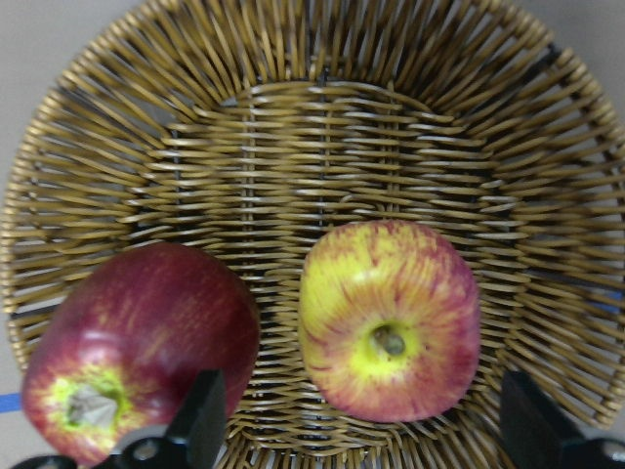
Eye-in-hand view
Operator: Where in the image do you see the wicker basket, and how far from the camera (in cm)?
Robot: [322, 127], 21 centimetres
